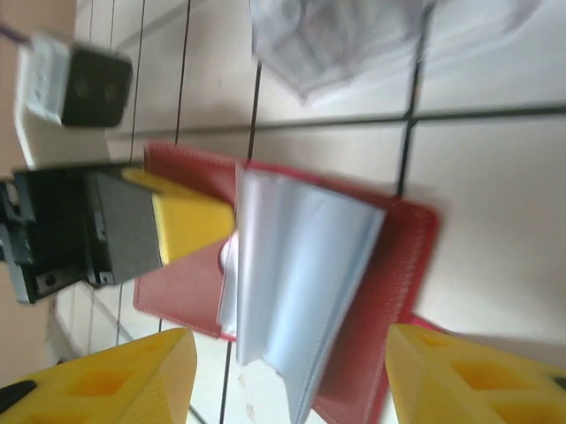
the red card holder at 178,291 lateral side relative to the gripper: left
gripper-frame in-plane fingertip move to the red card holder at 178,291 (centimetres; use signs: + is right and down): (-6.2, 5.6)
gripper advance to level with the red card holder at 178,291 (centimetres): 9.1
